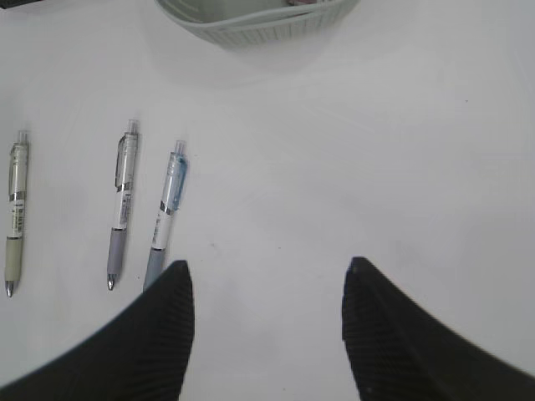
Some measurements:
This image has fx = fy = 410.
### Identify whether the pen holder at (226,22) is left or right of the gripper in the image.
left

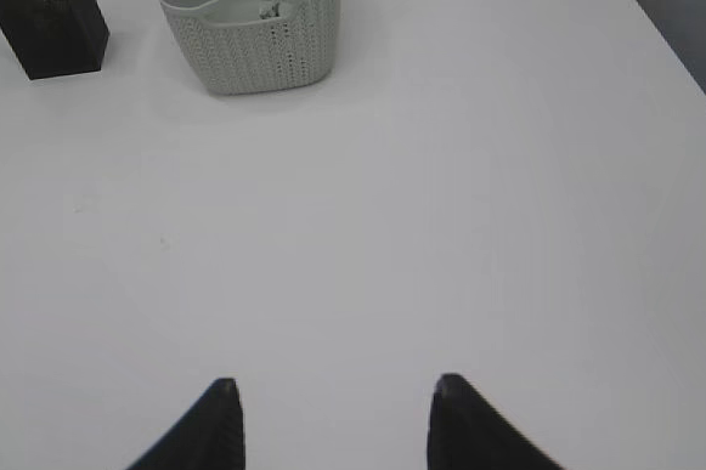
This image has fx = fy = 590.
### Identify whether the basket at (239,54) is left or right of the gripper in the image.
left

